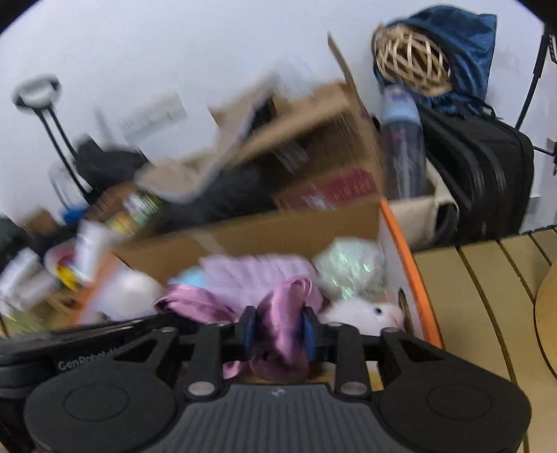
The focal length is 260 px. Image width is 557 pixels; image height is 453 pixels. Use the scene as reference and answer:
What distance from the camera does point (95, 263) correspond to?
0.273 metres

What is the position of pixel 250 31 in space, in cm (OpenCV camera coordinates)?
(-7.9, -59.8, 51.2)

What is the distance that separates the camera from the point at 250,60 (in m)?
0.571

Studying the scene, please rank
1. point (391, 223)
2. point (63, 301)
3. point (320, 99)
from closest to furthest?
1. point (391, 223)
2. point (63, 301)
3. point (320, 99)

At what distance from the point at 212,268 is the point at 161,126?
730 mm

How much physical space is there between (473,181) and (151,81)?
2.794 feet

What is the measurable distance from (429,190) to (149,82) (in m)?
0.813

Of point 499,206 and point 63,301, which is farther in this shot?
point 63,301

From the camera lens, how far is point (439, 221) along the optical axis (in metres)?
0.268

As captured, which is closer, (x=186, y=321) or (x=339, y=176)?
(x=186, y=321)

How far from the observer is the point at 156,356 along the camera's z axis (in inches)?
2.68

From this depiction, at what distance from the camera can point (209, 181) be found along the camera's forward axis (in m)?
0.324

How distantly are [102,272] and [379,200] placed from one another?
323mm

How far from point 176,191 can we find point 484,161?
41.7 centimetres

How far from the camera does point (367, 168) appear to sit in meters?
0.354

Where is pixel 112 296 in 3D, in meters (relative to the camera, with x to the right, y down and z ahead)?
(-0.205, 0.055, 0.268)

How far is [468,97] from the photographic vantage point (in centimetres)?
39.1

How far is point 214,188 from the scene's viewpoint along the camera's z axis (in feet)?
0.995

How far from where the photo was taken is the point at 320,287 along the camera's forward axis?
214 millimetres

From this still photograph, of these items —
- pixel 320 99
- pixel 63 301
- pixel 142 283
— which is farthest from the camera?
pixel 320 99

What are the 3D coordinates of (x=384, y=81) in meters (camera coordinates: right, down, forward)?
(0.260, -0.422, 0.502)

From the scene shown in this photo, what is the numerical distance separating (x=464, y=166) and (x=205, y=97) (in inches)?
27.71

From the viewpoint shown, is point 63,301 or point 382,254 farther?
point 63,301
